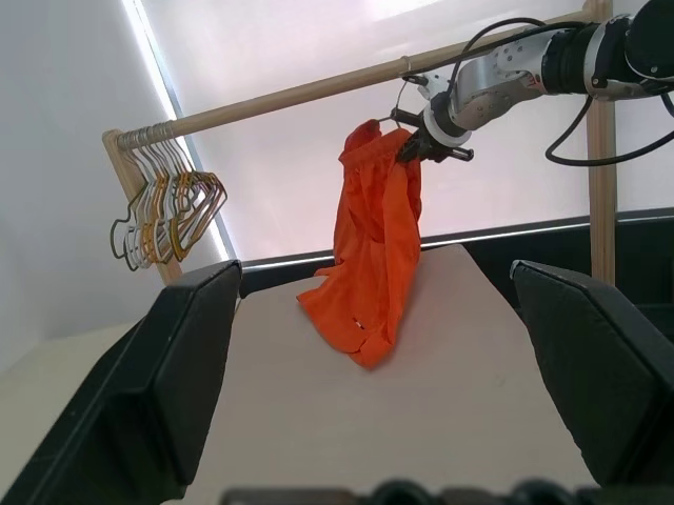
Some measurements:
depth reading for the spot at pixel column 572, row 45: 351 millimetres
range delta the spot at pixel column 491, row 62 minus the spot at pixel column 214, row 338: 325 millimetres
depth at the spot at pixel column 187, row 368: 70 millimetres
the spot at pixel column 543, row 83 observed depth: 380 millimetres
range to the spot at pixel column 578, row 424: 77 millimetres
